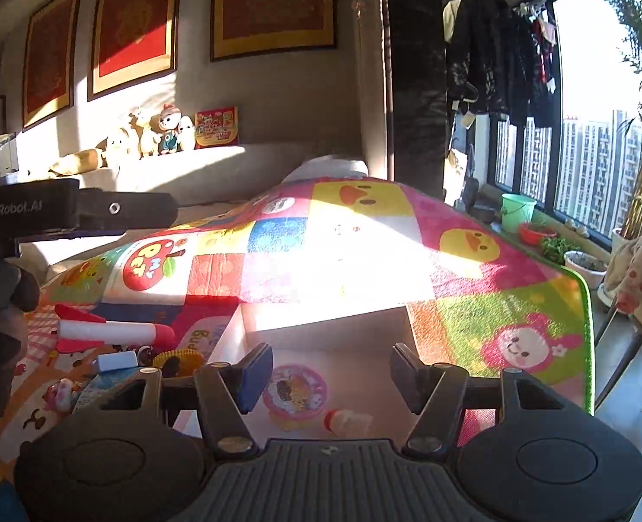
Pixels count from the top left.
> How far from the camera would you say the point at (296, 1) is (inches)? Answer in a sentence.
The point at (296, 1) is at a depth of 52.1 in.
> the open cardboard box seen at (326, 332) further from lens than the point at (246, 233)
Nope.
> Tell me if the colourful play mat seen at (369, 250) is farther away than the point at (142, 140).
Nope.
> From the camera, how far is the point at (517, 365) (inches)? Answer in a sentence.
From the lens, the point at (517, 365) is about 12.6 in away.
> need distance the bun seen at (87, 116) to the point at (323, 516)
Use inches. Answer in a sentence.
I don't see the bun anywhere in the frame.
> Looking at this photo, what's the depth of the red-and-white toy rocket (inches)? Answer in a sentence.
The red-and-white toy rocket is at a depth of 13.0 in.
